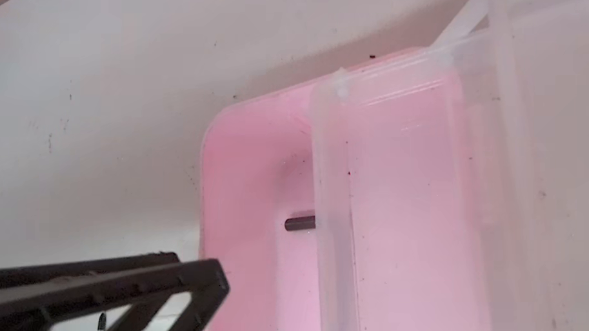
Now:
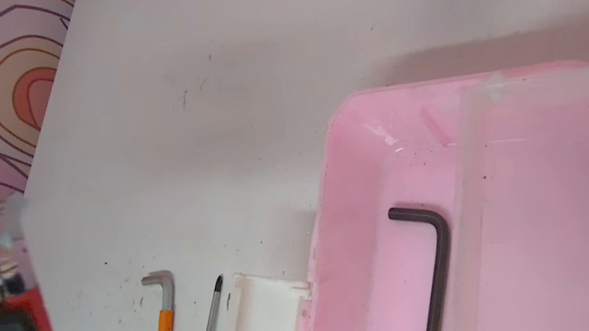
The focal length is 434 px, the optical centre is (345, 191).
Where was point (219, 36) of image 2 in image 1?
[78, 75]
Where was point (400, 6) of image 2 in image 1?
[240, 20]
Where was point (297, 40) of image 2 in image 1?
[151, 67]
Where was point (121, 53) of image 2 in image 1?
out of view
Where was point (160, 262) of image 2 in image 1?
hidden
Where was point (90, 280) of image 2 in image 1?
out of view
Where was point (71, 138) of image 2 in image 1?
out of view
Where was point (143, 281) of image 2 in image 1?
out of view
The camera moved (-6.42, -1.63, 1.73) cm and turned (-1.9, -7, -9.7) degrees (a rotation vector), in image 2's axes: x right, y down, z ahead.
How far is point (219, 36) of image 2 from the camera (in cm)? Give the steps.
Match in image 1: (78, 75)
Lens distortion: small, but non-square pixels can throw off triangulation
Depth ≈ 46.6 cm
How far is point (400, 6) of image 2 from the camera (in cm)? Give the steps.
Match in image 1: (240, 20)
Lens distortion: small, but non-square pixels can throw off triangulation
Depth ≈ 35.3 cm
